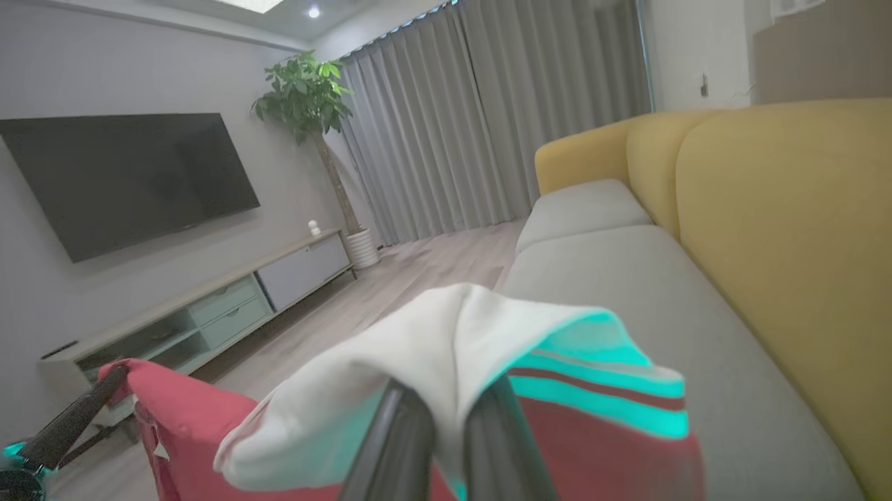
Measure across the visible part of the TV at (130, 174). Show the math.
Real size ≈ 71.0 cm
Endpoints: (113, 116), (150, 238)
Size in pixels = √((150 − 113)² + (238 − 116)²) = 127 px
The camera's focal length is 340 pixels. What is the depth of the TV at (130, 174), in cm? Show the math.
Depth = focal length × real size ÷ size in pixels = 340 × 71.0 ÷ 127 = 190.1 cm
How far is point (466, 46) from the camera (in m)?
3.160
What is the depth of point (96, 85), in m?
1.829
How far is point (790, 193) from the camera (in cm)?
51.7
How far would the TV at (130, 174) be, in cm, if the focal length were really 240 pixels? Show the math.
Depth = focal length × real size ÷ size in pixels = 240 × 71.0 ÷ 127 = 134.2 cm
